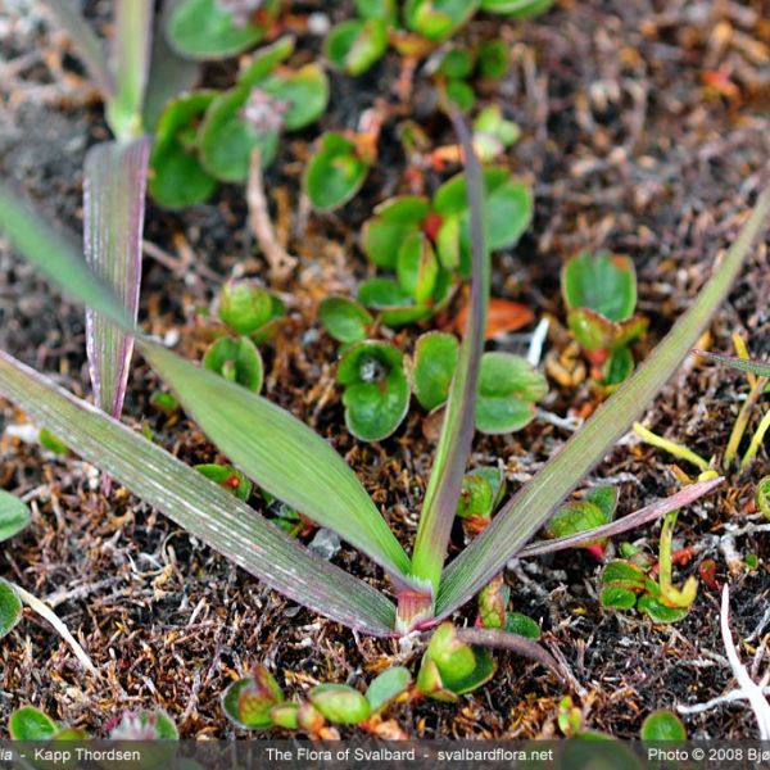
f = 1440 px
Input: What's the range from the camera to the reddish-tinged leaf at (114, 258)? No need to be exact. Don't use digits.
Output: one hundred forty-six millimetres
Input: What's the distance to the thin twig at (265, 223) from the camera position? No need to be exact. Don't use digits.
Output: one hundred seventy-two millimetres
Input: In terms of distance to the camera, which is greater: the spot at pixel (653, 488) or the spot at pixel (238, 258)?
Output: the spot at pixel (238, 258)
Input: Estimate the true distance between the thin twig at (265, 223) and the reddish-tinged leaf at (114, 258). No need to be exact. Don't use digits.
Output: thirty millimetres
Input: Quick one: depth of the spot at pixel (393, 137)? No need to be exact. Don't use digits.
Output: one hundred seventy-seven millimetres
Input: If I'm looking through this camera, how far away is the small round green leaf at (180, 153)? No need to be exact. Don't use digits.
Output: one hundred seventy-three millimetres
